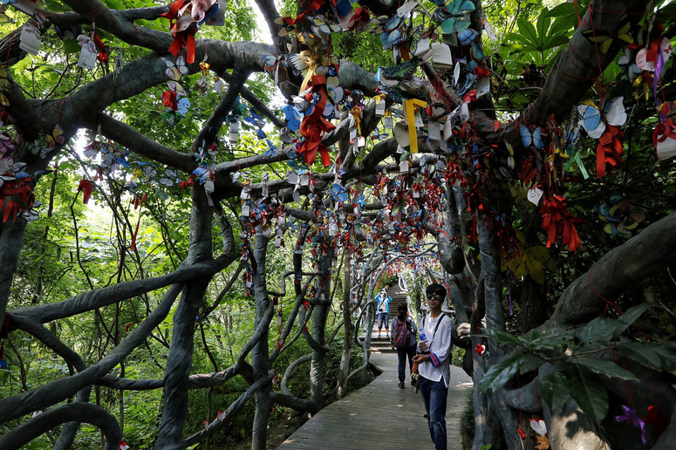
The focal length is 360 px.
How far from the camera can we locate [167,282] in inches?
115

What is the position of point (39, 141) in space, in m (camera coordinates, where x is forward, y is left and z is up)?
(1.96, 1.56, 0.43)

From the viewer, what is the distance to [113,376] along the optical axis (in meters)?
2.64

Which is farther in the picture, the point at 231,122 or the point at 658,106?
the point at 231,122

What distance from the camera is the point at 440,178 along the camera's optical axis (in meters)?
3.79

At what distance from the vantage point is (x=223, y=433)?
21.6 ft

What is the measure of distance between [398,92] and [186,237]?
513 cm

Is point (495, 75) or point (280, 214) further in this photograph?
point (280, 214)

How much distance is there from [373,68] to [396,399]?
17.7 feet

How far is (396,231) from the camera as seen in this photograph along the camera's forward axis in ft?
20.1

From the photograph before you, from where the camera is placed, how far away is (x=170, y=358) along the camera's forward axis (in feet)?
10.4

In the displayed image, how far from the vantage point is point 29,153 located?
1918mm

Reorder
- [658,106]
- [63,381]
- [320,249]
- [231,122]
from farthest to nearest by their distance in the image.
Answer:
[320,249] → [231,122] → [63,381] → [658,106]

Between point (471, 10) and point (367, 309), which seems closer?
point (471, 10)

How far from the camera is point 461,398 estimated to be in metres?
6.21

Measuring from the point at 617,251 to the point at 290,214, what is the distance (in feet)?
13.4

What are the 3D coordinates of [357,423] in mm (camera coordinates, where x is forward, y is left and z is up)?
(5006, -276, -2818)

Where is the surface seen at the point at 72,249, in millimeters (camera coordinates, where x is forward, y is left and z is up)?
(5370, 3852, -371)

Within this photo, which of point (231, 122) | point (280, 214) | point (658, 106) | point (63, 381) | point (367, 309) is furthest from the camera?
point (367, 309)

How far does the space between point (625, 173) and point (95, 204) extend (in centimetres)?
578

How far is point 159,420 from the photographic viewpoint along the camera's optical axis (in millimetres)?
6584

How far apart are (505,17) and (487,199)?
3.65 metres

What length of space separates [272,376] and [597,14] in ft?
14.9
